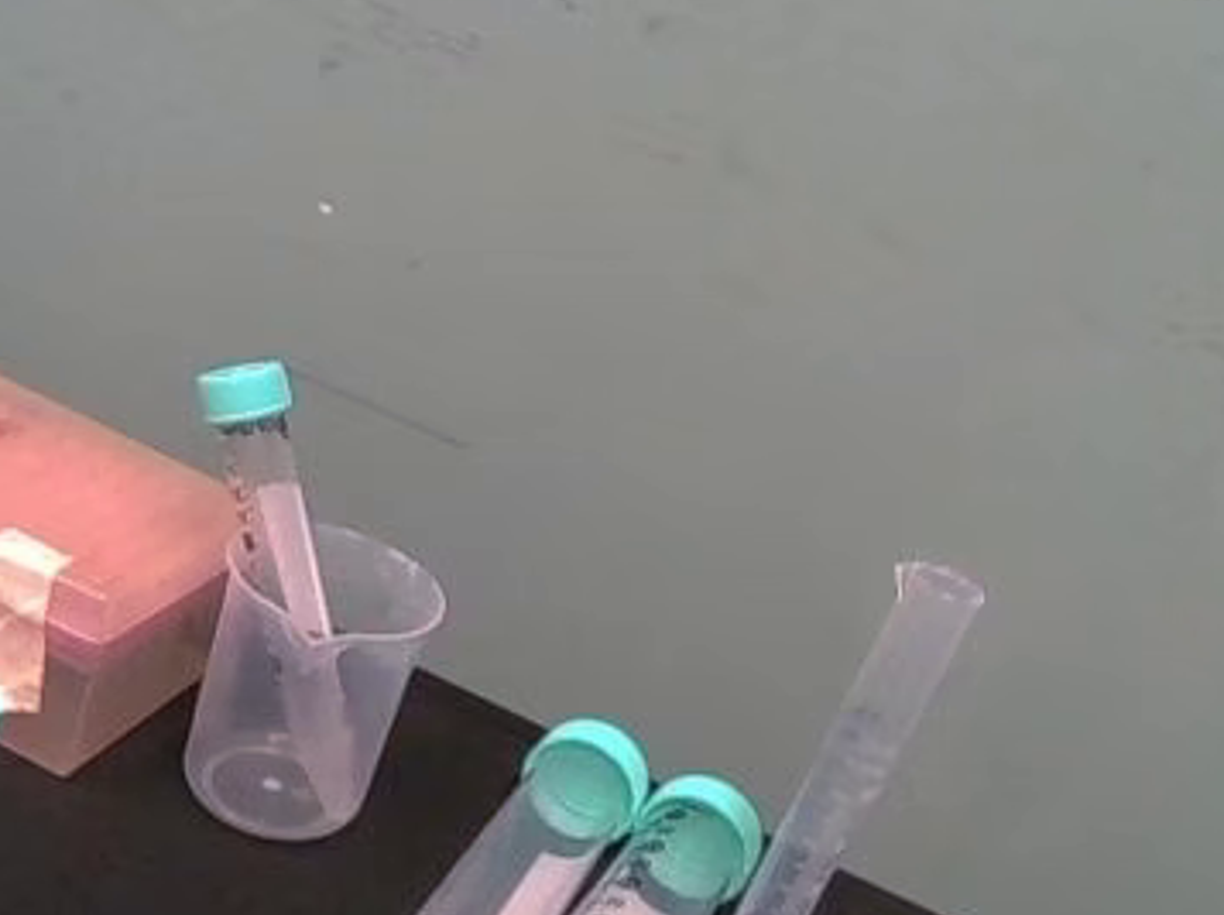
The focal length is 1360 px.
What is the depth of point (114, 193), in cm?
71.8
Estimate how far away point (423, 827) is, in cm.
37.1
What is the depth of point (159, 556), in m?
0.351
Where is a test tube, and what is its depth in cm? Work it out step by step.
Pixel: (509, 889)
Opposite edges: (473, 844), (565, 909)
Apparent size = sqrt((565 - 473)**2 + (909 - 844)**2) = 113 px
Physical size ~ 2.8 cm
Distance = focal length * physical size / apparent size = 1360 * 2.8 / 113 = 33.7 cm
